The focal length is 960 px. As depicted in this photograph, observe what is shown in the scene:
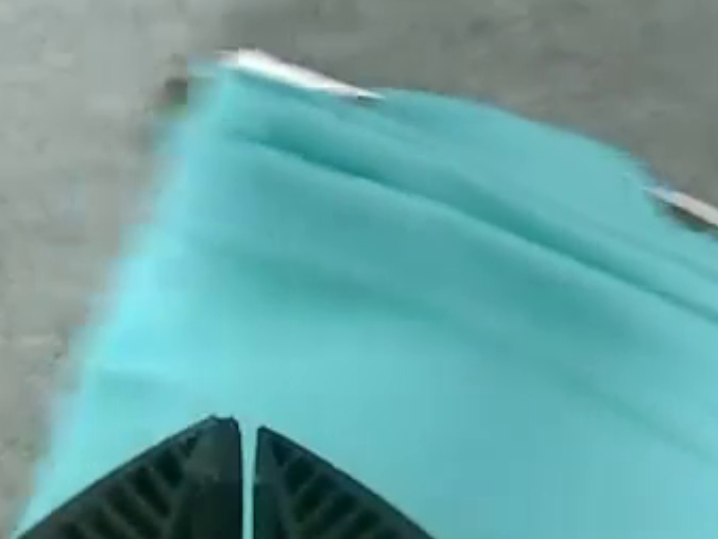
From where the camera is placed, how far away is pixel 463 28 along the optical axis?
0.669ft

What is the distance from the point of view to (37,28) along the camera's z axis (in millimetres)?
195

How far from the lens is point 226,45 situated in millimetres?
199

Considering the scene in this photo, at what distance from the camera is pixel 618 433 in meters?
0.21

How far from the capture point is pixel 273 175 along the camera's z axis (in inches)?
7.85

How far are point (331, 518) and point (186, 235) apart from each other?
10.0 centimetres

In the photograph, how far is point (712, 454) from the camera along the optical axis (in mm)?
212

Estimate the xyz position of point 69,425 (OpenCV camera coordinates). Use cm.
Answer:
(-6.2, 3.3, 20.2)

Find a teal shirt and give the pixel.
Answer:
(501, 420)

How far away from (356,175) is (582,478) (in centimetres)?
8.2

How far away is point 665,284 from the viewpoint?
205 mm

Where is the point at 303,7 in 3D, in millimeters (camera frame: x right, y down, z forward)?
(-12, -54, 200)

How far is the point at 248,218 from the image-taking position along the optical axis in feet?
0.66

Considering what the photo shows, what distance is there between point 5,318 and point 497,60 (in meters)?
0.12
